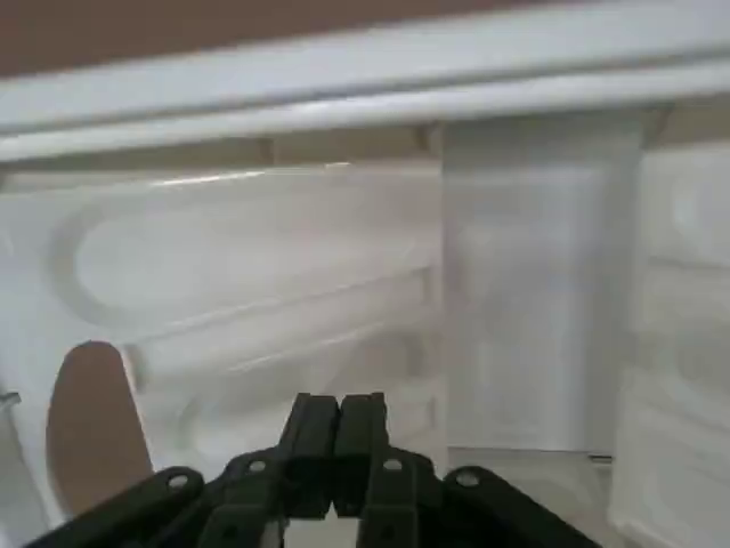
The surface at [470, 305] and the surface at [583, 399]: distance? 4.2 in.
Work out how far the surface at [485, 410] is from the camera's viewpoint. 13.0 in.
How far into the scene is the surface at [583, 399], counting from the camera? 12.4 in.
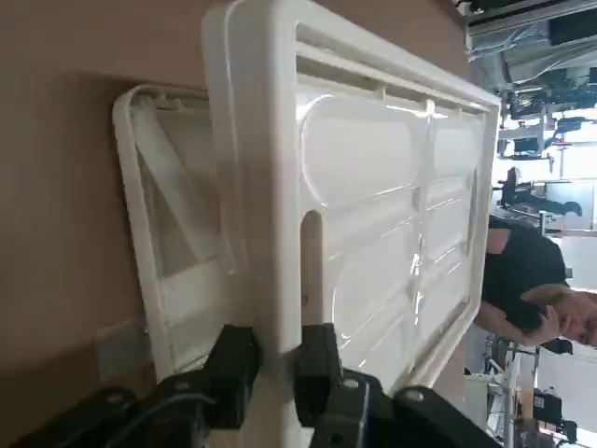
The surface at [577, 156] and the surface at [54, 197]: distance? 249.5 in.
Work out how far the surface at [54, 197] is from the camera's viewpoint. 6.8 in.
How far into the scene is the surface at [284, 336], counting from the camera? 4.8 in.
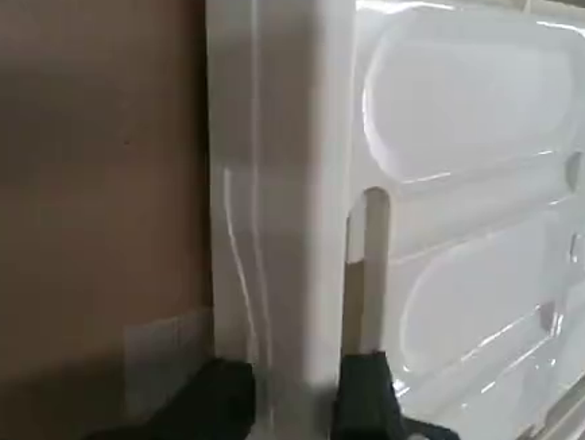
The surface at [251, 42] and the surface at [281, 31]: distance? 0.4 in.
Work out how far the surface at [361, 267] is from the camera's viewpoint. 6.8 in.
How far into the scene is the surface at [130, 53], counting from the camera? 5.3 in.
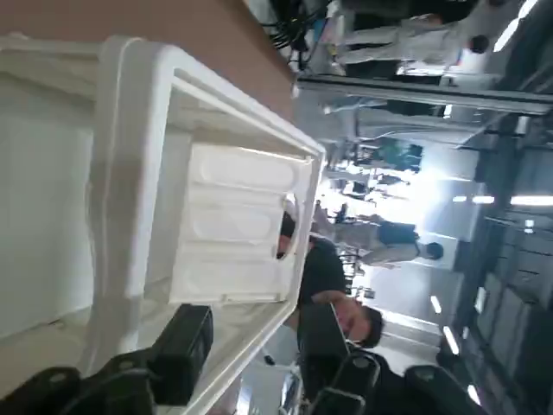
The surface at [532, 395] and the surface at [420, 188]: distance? 135.6 in.
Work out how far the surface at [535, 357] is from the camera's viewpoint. 170.8 in.
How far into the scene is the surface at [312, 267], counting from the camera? 63.1 in.
